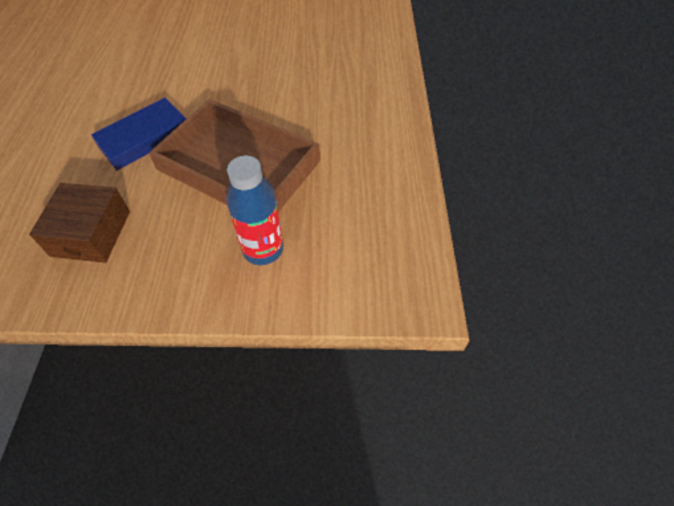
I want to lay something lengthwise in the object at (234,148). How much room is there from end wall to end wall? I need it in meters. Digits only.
0.16
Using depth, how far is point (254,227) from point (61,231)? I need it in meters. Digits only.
0.21
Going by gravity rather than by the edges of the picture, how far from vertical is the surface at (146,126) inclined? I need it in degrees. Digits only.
90
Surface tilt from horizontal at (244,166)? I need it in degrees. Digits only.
0
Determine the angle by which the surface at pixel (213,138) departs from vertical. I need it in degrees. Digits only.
90
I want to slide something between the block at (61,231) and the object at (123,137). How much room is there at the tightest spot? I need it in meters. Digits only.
0.06
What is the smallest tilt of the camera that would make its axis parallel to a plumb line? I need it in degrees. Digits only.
32
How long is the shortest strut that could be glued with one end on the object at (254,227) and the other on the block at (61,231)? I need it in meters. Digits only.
0.15
